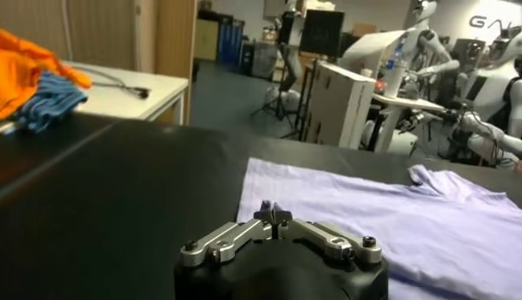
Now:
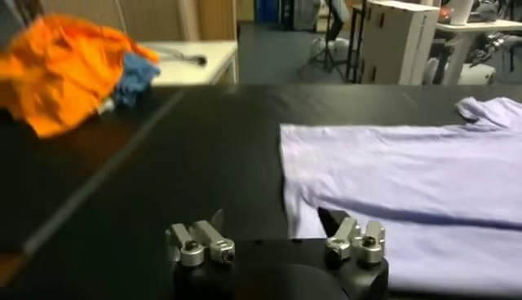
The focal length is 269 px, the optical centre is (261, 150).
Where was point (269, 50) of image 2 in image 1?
[225, 91]
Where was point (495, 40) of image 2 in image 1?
[417, 114]
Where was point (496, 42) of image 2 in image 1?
[418, 116]
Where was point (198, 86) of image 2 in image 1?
[131, 119]
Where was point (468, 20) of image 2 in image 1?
[397, 95]
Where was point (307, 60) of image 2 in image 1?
[261, 106]
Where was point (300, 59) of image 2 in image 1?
[254, 104]
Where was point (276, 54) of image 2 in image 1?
[231, 95]
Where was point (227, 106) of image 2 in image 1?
[157, 148]
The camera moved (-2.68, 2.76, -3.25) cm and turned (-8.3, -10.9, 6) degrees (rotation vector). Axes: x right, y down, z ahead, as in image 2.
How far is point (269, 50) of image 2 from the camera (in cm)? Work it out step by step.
Same point in image 1: (225, 91)
Lens distortion: small
Corrected for the turn = (225, 91) rotated by (8.3, 10.9, -6) degrees = (268, 51)
Shift in x = 268 − 269 = -1 px, too small to triangulate
Estimated depth ≈ 409.3 cm
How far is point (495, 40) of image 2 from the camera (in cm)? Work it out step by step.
Same point in image 1: (417, 114)
Lens distortion: small
Corrected for the turn = (417, 114) rotated by (8.3, 10.9, -6) degrees = (495, 42)
Shift in y = 42 − 40 = 2 px, too small to triangulate
Estimated depth ≈ 189.3 cm
